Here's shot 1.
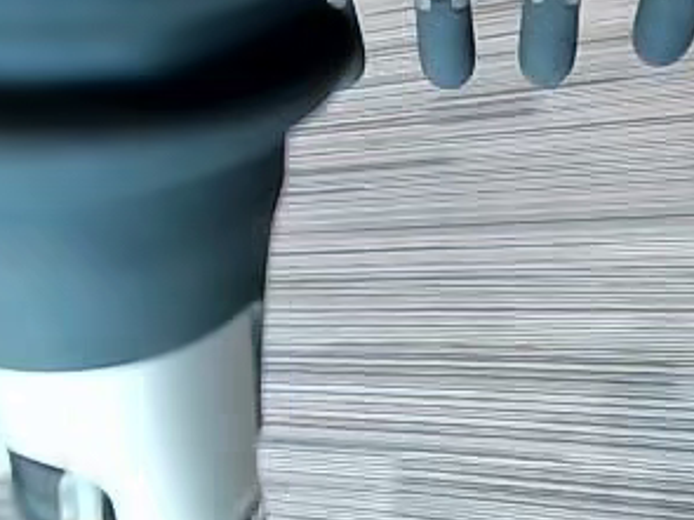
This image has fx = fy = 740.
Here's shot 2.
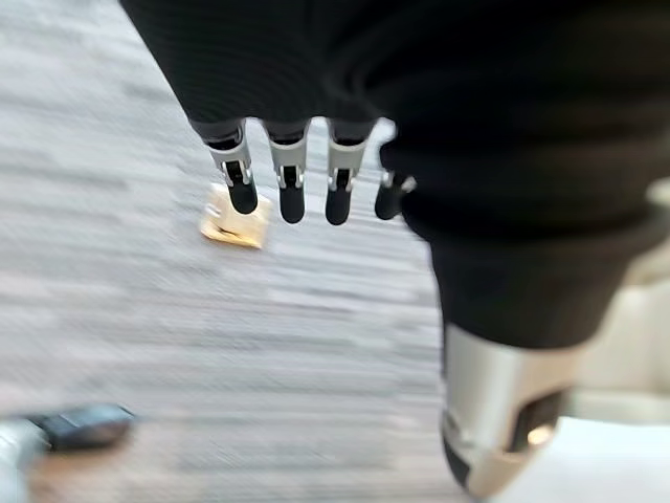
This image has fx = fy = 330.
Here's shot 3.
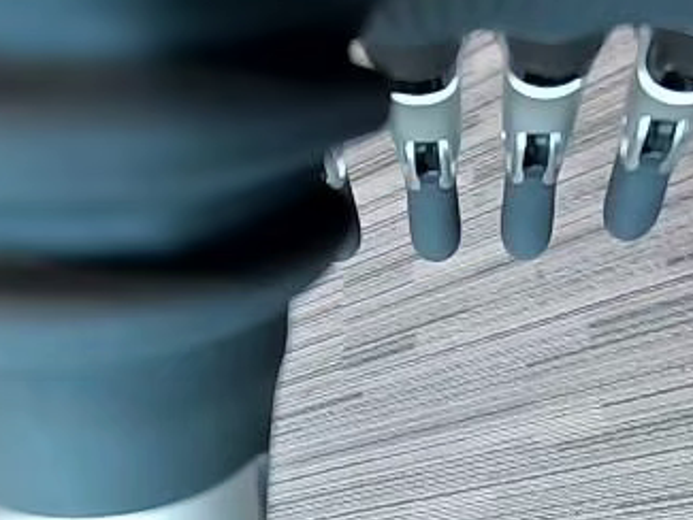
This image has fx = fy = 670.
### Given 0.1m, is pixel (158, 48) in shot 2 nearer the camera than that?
Yes

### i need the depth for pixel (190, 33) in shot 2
Estimated at 0.064m.

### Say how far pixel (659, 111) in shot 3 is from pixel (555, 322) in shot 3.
About 0.621m.

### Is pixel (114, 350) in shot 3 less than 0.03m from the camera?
No

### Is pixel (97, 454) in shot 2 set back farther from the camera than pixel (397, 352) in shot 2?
No

